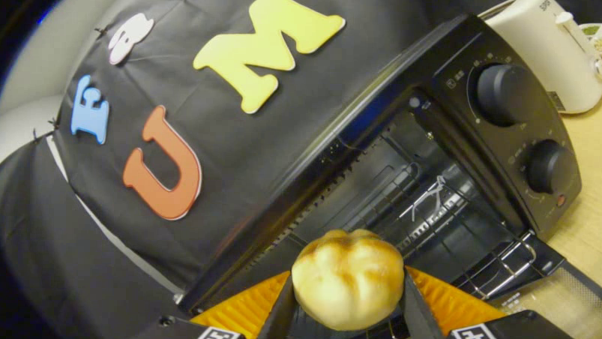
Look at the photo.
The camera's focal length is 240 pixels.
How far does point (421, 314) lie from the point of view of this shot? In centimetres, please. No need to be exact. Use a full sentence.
The scene depth at point (421, 314) is 7 centimeters.
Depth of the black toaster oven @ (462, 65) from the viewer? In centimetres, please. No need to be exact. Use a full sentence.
The scene depth at the black toaster oven @ (462, 65) is 8 centimeters.
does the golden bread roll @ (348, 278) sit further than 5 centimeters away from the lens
yes
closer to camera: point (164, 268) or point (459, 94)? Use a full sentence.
Between point (164, 268) and point (459, 94), the one that comes first in depth is point (459, 94).
